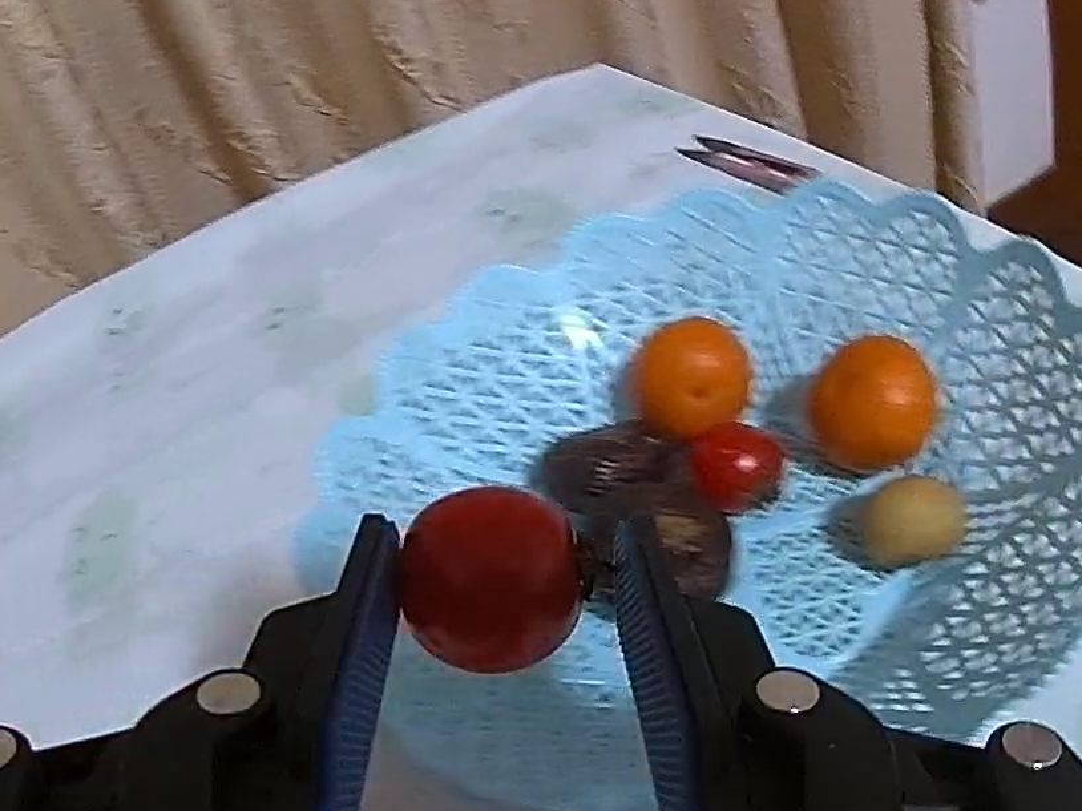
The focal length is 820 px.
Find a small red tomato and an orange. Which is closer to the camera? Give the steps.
Small red tomato: at (491, 589), depth ≈ 11.3 cm
Orange: at (875, 396), depth ≈ 20.4 cm
Depths: 11.3 < 20.4
Closer: small red tomato
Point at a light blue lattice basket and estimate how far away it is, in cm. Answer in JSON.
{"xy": [948, 642], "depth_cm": 15.8}
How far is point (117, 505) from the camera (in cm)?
34.2
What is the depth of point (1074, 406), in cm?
16.6
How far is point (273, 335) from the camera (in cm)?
41.9
